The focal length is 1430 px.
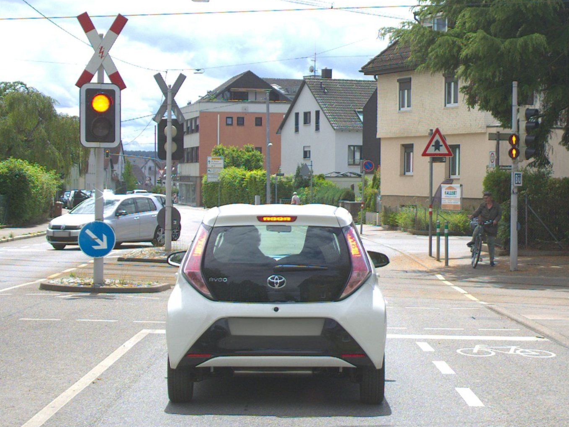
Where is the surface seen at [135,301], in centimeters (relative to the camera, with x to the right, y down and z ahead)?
(-217, 127, 2089)

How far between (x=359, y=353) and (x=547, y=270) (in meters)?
21.3

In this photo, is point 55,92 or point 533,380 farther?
point 55,92

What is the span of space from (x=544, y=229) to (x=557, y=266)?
156 inches

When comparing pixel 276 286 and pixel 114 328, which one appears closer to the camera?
pixel 276 286

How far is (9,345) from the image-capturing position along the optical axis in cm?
1475

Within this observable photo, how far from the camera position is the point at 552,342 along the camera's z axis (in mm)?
15947

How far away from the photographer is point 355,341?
10.0 metres

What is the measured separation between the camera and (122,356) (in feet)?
45.4

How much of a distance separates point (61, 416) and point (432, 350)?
584 cm

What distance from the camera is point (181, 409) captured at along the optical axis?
34.0 ft

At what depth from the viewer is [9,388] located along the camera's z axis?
37.6ft

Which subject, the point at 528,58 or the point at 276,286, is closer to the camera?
the point at 276,286

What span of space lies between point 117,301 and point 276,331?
10.8 metres

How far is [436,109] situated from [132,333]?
45.1 metres

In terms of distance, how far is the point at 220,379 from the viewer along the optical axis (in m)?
10.4

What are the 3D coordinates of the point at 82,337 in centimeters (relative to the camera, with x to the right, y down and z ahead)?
(-218, 134, 1560)

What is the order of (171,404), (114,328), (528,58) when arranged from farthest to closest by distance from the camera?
(528,58) > (114,328) > (171,404)

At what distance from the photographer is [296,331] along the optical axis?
10.3 meters

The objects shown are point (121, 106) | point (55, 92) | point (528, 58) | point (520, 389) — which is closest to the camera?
point (520, 389)

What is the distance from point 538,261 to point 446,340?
683 inches

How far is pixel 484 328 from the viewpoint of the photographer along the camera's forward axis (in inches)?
712

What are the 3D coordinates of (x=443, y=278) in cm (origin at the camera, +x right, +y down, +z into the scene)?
(327, 132, 2946)
